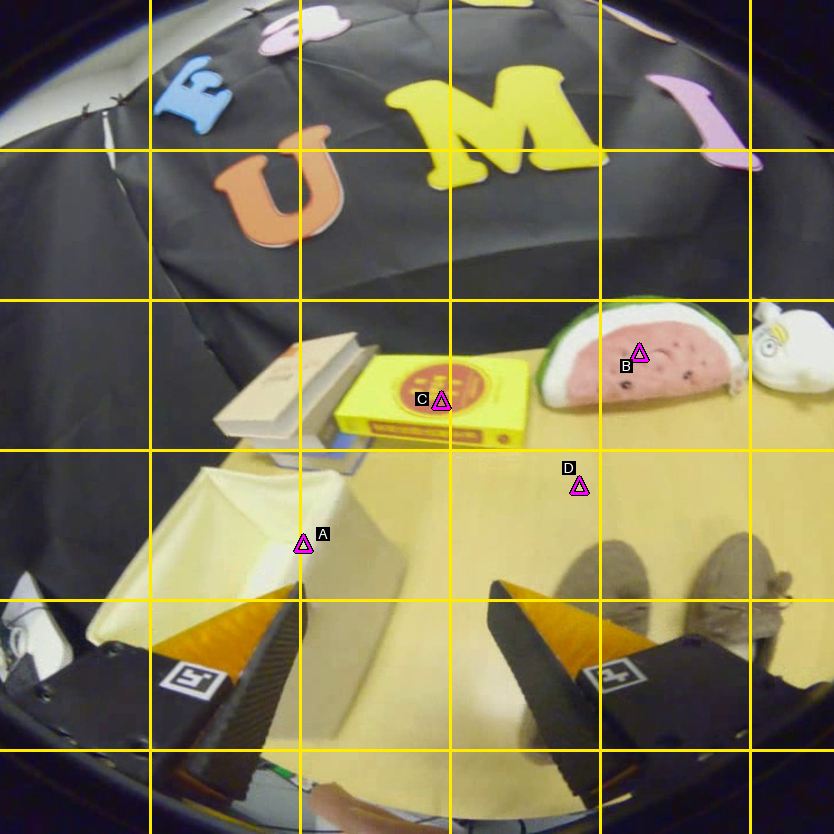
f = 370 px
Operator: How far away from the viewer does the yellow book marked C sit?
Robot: About 52.0 centimeters
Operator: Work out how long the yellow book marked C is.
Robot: About 26.8 centimeters
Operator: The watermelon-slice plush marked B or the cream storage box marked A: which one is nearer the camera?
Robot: The cream storage box
